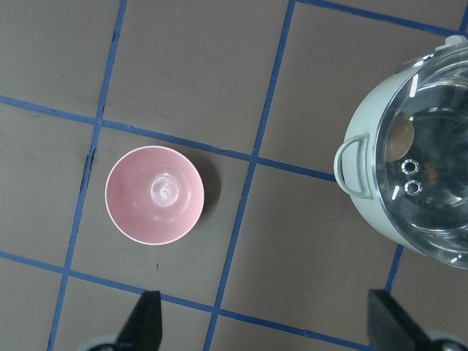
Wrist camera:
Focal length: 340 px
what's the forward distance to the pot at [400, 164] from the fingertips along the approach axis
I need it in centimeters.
~28.5 centimeters.
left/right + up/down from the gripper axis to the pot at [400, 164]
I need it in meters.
Right by 0.202 meters and up by 0.043 meters.
